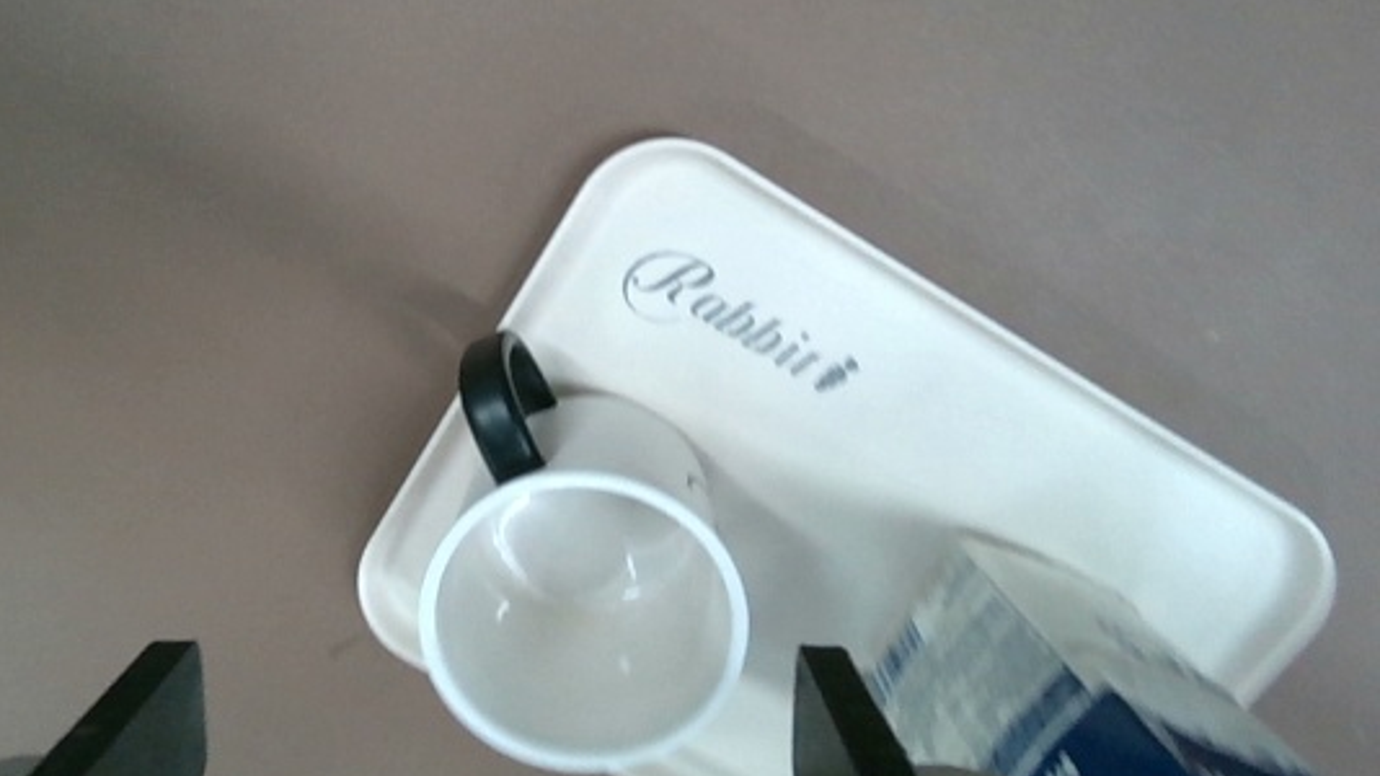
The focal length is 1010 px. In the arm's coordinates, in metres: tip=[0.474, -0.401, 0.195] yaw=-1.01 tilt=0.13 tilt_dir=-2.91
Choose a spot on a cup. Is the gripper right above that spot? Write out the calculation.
Cup: pixel (585, 606)
Spot straight below the gripper: (555, 382)
Gap right in the image ≈ 0.010 m
Gap up in the image ≈ -0.088 m
Image right, in the arm's axes = (cos(yaw), sin(yaw)) = (cos(-1.01), sin(-1.01)) = (0.532, -0.847)
Image up, in the arm's axes = (-sin(yaw), cos(yaw)) = (0.847, 0.532)
Move = gap right × image right + gap up × image up = 0.010 × (0.532, -0.847) + (-0.088) × (0.847, 0.532) = (-0.069, -0.055) m
New position = tip + move = (0.474, -0.401) + (-0.069, -0.055) = (0.405, -0.456) m
Length of the move = √((-0.069)² + (-0.055)²) = 0.088 m
Lined up (within 0.02 m)? 0.088 ≥ 0.02, so no
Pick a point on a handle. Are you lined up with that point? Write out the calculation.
Handle: pixel (505, 386)
Spot straight below the gripper: (555, 382)
Gap right in the image ≈ -0.012 m
Gap up in the image ≈ 0.016 m
Image right, in the arm's axes = (cos(yaw), sin(yaw)) = (cos(-1.01), sin(-1.01)) = (0.532, -0.847)
Image up, in the arm's axes = (-sin(yaw), cos(yaw)) = (0.847, 0.532)
Move = gap right × image right + gap up × image up = -0.012 × (0.532, -0.847) + 0.016 × (0.847, 0.532) = (0.007, 0.019) m
New position = tip + move = (0.474, -0.401) + (0.007, 0.019) = (0.481, -0.382) m
Length of the move = √(0.007² + 0.019²) = 0.02025 m
Lined up (within 0.02 m)? 0.02025 ≥ 0.02, so no
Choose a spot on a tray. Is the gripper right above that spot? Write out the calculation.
Tray: pixel (872, 420)
Spot straight below the gripper: (555, 382)
Gap right in the image ≈ 0.113 m
Gap up in the image ≈ -0.017 m
Image right, in the arm's axes = (cos(yaw), sin(yaw)) = (cos(-1.01), sin(-1.01)) = (0.532, -0.847)
Image up, in the arm's axes = (-sin(yaw), cos(yaw)) = (0.847, 0.532)
Move = gap right × image right + gap up × image up = 0.113 × (0.532, -0.847) + (-0.017) × (0.847, 0.532) = (0.046, -0.105) m
New position = tip + move = (0.474, -0.401) + (0.046, -0.105) = (0.520, -0.506) m
Length of the move = √(0.046² + (-0.105)²) = 0.115 m
Lined up (within 0.02 m)? 0.115 ≥ 0.02, so no
